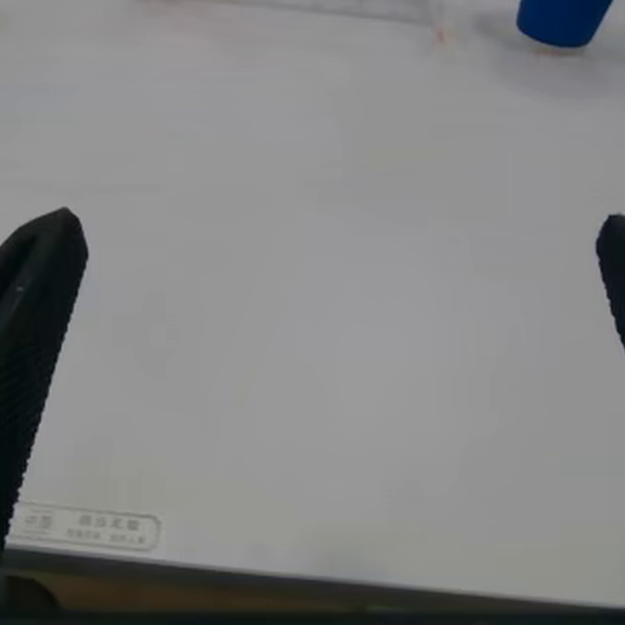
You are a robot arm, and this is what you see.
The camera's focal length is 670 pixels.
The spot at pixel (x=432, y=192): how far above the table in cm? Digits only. 0.0
